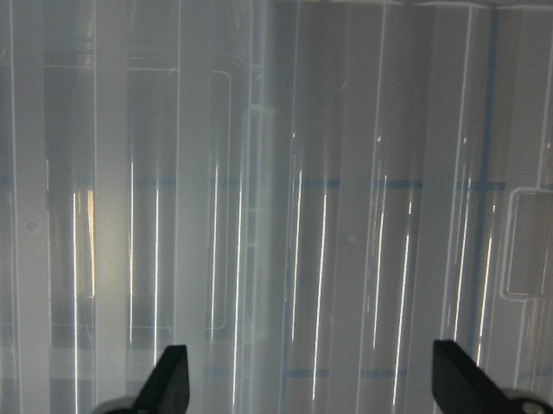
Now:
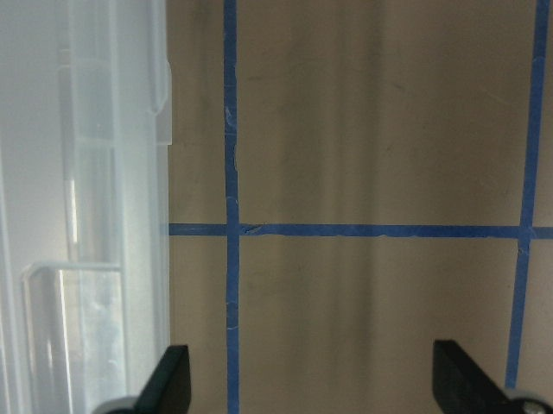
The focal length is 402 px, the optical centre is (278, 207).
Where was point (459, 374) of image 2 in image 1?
on the gripper
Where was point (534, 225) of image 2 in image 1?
[488, 179]
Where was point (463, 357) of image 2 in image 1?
on the gripper
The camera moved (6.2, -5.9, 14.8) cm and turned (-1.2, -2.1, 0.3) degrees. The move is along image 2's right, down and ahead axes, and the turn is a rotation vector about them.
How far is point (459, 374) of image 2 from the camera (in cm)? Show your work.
Match in image 1: it moves with the camera, so can't triangulate
Depth by eye ≈ 12.3 cm
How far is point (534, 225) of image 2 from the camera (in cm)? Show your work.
Match in image 1: (488, 179)
Lens distortion: small
With the camera's turn undone = (488, 179) rotated by (1.2, 2.1, -0.3) degrees = (507, 169)
Shift in y = 169 - 225 = -56 px
Pixels from centre = 169 - 207 = -38 px
Depth = (focal length × move down - pixels from centre × move ahead) / shift = (402 × (-5.9) - (-38) × 14.8) / (-56) = (-2371.8 - (-562.4)) / (-56) = -1809.4 / (-56) = 32.3 cm
